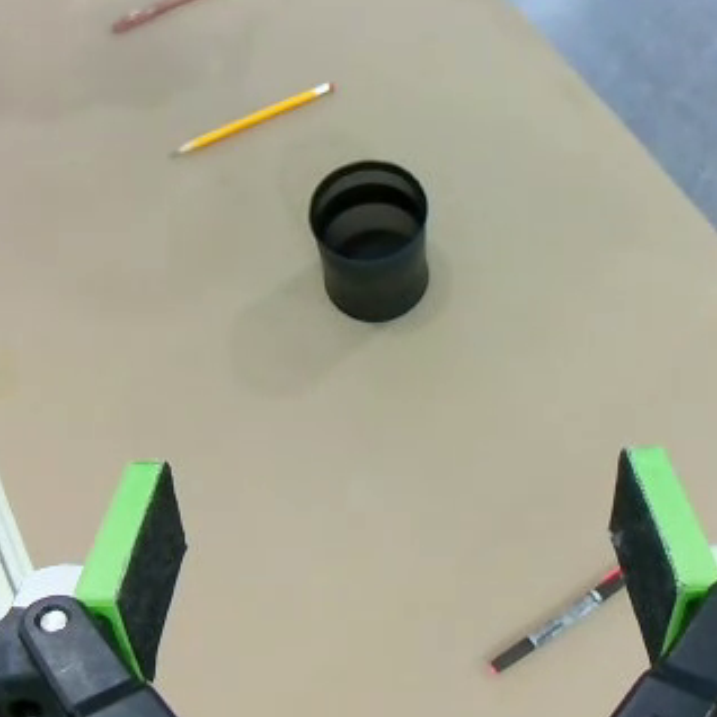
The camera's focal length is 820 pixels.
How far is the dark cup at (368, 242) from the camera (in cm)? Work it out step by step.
Actual size: about 12.1 cm
Edges: (368, 161), (368, 321)
Size in pixels = 321 - 161 = 160 px
Depth = focal length * actual size / size in pixels = 820 * 12.1 / 160 = 62.0 cm
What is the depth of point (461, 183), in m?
0.680
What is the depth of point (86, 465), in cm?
57.9
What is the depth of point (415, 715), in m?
0.480
